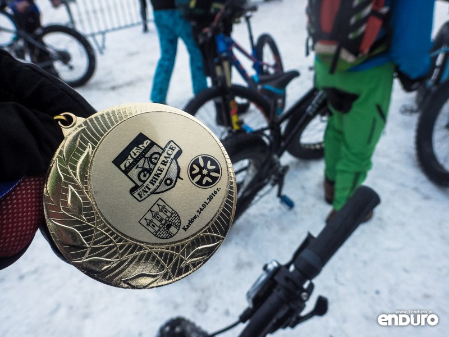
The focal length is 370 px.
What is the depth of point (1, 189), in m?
0.263
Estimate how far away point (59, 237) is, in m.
0.264
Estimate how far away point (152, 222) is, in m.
0.267
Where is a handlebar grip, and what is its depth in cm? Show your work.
Location: (336, 232)
Endpoints: (301, 272), (373, 190)
Size in pixels = sqrt((373 - 301)^2 + (272 - 190)^2) = 109 px
Actual size ≈ 11.5 cm
Depth = focal length * actual size / size in pixels = 370 * 11.5 / 109 = 39.0 cm
